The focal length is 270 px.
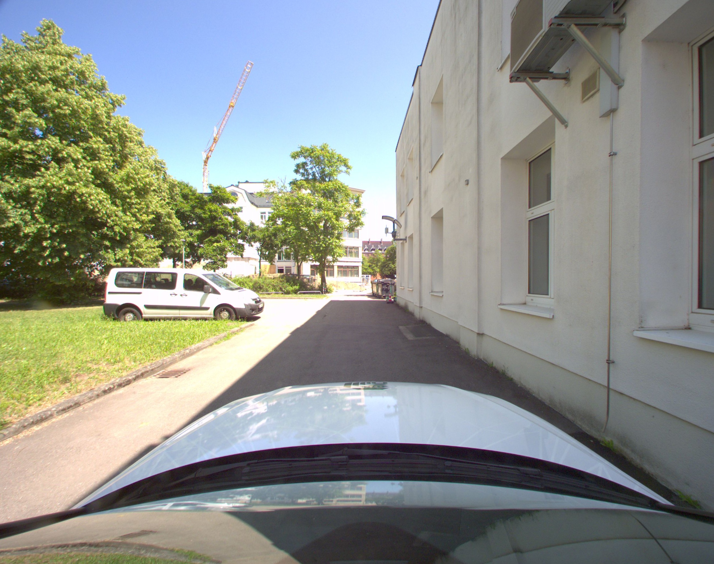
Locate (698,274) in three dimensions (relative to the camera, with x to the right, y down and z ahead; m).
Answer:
(2.85, -0.05, 2.27)

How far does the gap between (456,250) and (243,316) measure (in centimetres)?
720

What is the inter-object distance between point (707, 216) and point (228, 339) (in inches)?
317

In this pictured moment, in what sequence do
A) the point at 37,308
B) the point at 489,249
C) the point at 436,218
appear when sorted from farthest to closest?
1. the point at 37,308
2. the point at 436,218
3. the point at 489,249

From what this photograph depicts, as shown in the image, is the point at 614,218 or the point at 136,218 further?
the point at 136,218

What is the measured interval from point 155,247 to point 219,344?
15332mm

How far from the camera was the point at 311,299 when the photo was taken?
1869 centimetres

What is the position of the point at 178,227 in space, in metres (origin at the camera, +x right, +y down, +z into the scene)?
(-15.07, -4.31, 21.96)

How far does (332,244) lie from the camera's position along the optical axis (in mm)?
24472

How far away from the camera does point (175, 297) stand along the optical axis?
887cm

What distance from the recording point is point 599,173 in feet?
7.95

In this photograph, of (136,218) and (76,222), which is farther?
(136,218)

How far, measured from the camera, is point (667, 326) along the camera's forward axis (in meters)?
2.21

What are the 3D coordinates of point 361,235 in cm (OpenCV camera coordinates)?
(-8, -974, 5918)

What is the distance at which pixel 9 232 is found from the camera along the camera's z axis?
11.6 m

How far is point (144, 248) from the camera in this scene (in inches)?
585

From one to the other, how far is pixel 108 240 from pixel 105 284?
305 inches

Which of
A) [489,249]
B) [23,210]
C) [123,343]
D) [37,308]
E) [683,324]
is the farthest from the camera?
[37,308]

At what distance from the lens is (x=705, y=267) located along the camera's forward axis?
2271 millimetres

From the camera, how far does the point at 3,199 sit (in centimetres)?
1086

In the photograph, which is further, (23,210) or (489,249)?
(23,210)

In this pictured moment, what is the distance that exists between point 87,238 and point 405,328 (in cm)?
1573

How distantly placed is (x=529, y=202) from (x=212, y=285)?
30.0 ft
